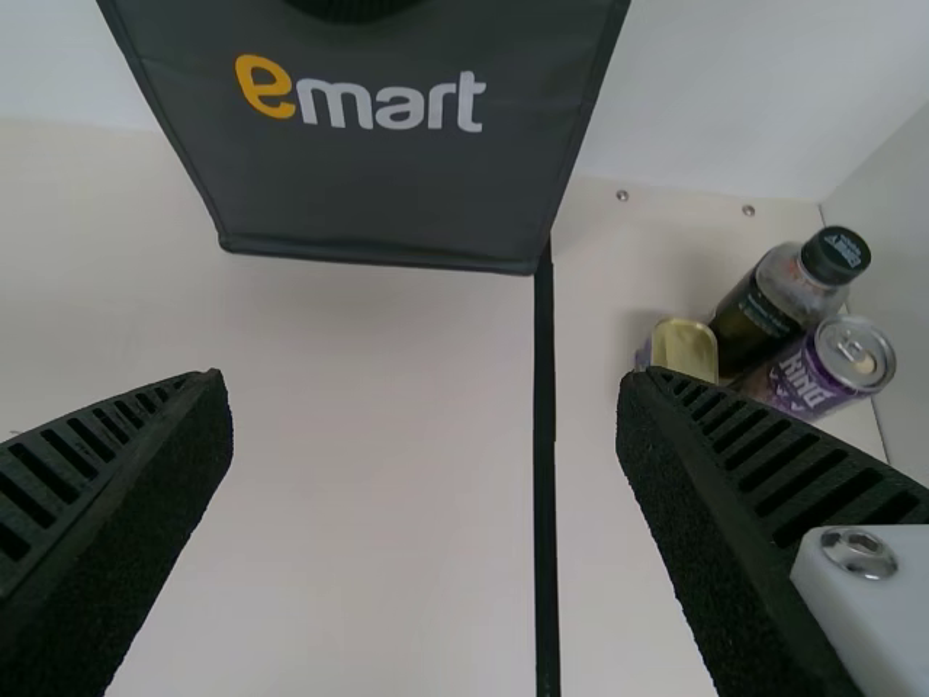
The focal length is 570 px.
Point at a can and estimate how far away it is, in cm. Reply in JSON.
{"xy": [844, 362], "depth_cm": 36.3}
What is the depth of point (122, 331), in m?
0.478
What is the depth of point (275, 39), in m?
0.307
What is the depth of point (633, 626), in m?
0.420
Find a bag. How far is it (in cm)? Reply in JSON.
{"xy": [408, 138], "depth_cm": 37.4}
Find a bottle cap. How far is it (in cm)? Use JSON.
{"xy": [836, 254], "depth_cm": 38.2}
